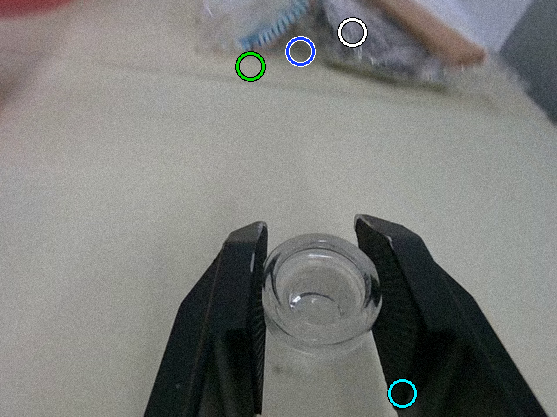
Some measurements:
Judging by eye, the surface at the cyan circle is 6.5 cm from the camera.
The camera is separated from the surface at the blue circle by 26.9 cm.
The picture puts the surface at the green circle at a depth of 26.9 cm.
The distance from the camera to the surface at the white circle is 27.0 cm.
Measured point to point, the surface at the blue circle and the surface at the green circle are 4.2 cm apart.
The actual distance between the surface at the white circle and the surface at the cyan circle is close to 27.1 cm.
